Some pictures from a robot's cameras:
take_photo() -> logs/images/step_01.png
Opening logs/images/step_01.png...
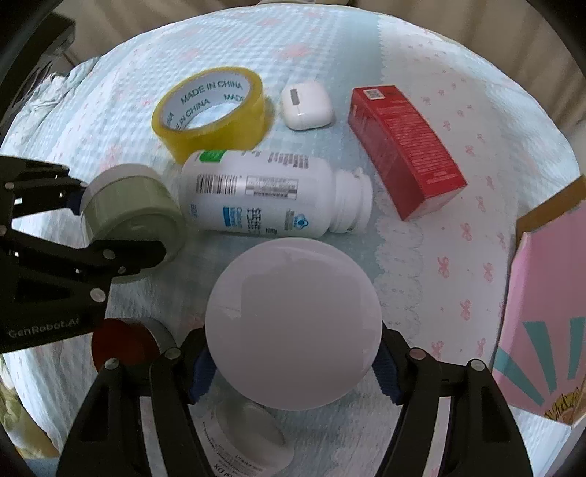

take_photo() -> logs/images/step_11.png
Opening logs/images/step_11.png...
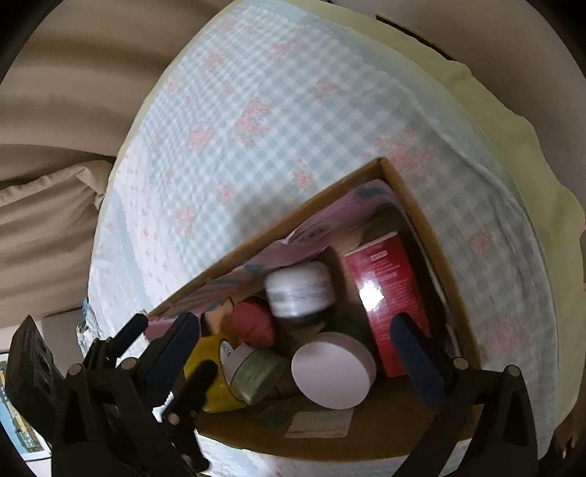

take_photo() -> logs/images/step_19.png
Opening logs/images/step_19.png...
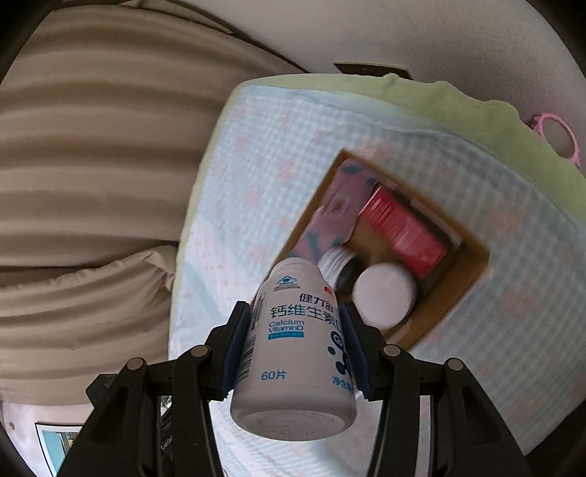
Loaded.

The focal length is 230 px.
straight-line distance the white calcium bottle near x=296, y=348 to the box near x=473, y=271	14 centimetres.
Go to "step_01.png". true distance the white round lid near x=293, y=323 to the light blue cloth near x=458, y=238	14 centimetres.
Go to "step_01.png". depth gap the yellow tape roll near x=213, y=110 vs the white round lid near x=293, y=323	10 centimetres.
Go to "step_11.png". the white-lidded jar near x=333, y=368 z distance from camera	14 centimetres.
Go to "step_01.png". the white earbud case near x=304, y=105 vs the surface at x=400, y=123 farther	The white earbud case near x=304, y=105.
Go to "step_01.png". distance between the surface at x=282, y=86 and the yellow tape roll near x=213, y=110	7 centimetres.
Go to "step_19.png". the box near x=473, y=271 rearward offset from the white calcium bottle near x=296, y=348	4 centimetres.
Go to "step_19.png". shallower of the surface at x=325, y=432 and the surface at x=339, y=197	The surface at x=325, y=432.
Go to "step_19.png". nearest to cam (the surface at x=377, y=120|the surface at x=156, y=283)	The surface at x=377, y=120.
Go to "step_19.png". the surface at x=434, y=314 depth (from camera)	15 centimetres.
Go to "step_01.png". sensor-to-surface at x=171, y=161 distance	17 centimetres.
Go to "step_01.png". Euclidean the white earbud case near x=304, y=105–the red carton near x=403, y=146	8 centimetres.
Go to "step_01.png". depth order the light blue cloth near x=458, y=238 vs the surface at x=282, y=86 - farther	The surface at x=282, y=86.
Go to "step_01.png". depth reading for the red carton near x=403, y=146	12 centimetres.
